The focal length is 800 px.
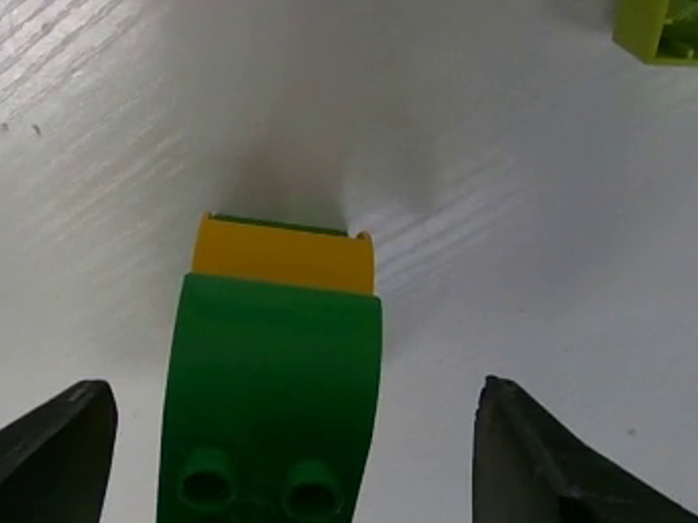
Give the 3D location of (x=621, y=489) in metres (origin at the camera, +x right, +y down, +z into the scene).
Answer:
(0.032, 0.027, 0.096)

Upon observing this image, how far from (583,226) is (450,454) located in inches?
2.85

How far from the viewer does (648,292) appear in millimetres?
198

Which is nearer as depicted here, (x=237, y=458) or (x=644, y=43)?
(x=237, y=458)

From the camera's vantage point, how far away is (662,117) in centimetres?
17.7

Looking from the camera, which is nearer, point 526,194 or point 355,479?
point 355,479

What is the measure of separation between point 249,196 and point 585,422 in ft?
0.355

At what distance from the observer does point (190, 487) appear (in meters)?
0.120

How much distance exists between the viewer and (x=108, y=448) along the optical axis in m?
0.147

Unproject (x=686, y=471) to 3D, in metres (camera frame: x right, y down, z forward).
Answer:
(0.094, 0.058, 0.225)

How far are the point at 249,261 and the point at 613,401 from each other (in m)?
0.120

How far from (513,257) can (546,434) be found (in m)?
0.080

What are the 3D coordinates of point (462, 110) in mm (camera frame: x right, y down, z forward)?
(24, -32, 175)

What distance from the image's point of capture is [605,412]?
0.702 ft

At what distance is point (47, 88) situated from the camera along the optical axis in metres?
0.168

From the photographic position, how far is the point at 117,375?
0.202m

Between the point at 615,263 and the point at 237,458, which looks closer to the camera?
the point at 237,458

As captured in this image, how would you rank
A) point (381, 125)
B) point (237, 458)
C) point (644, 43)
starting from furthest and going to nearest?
point (381, 125)
point (644, 43)
point (237, 458)

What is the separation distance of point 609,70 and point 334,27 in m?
0.058

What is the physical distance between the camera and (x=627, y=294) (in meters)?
0.198

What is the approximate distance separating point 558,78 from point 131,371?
123 mm

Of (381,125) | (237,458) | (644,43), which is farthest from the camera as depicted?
(381,125)

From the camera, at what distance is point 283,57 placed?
0.167 metres
